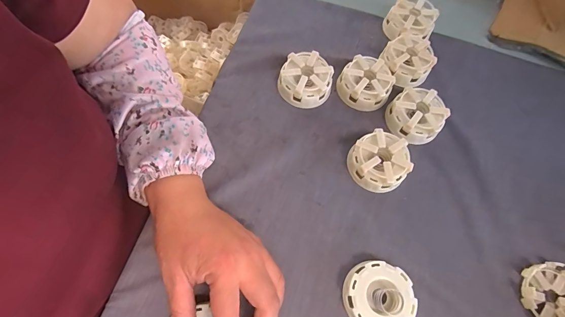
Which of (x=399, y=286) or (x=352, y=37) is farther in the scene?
(x=352, y=37)

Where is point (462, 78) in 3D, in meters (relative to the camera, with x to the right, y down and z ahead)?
(0.236, -0.105, 0.415)

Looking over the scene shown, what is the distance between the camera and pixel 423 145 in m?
0.38

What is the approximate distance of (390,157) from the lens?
1.128 feet

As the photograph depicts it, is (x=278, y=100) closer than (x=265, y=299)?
No

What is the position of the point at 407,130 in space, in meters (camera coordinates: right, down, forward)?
(0.145, -0.033, 0.367)

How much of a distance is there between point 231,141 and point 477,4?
440 millimetres

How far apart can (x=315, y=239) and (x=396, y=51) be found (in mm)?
259

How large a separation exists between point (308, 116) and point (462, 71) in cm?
21.9

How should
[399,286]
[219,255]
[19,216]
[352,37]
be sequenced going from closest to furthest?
[19,216]
[219,255]
[399,286]
[352,37]

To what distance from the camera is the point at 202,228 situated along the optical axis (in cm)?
26.8

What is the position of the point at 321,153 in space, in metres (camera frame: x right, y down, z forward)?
(0.046, -0.006, 0.371)

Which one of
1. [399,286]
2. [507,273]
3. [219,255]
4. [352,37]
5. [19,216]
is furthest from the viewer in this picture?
[352,37]

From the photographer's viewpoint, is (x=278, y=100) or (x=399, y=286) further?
(x=278, y=100)

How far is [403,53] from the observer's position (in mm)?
400

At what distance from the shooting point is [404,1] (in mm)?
444

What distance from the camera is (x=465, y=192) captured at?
364 millimetres

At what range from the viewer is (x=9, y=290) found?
0.20m

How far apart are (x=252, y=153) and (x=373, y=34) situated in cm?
25.3

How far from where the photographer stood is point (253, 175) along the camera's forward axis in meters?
0.36

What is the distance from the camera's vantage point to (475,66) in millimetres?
429

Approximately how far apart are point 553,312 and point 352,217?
21.2cm

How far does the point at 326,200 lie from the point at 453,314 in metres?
0.17
